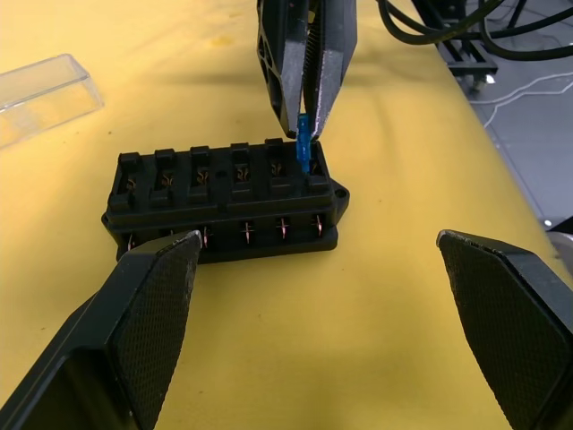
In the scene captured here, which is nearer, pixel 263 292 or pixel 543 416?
pixel 543 416

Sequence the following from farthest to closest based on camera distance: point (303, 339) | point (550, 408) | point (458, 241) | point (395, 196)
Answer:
1. point (395, 196)
2. point (303, 339)
3. point (458, 241)
4. point (550, 408)

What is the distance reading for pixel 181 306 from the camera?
8.5 centimetres

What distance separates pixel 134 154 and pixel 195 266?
0.216 ft

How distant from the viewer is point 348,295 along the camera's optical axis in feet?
0.422

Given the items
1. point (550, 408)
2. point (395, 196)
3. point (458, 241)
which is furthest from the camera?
point (395, 196)

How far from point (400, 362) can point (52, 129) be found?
200mm

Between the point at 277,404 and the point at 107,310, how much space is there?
2.64 inches

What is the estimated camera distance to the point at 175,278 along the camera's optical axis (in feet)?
0.266

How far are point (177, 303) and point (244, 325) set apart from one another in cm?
4.3

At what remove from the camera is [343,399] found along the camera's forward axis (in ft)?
0.345

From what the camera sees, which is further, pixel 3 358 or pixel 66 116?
pixel 66 116

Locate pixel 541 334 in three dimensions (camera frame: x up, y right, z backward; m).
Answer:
(-0.021, 0.045, -0.061)

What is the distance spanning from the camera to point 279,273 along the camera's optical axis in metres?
0.135

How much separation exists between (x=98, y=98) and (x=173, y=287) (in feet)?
0.545

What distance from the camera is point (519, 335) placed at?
6.7 cm

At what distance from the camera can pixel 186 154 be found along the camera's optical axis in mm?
145

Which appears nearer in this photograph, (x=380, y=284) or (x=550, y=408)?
(x=550, y=408)

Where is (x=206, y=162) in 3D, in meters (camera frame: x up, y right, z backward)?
(0.022, -0.033, -0.143)

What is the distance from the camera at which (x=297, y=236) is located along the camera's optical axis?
13.8cm

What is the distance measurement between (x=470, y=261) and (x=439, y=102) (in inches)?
5.53

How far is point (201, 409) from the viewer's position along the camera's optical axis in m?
0.103

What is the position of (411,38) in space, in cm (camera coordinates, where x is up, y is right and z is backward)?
(11.1, 7.8, -21.7)
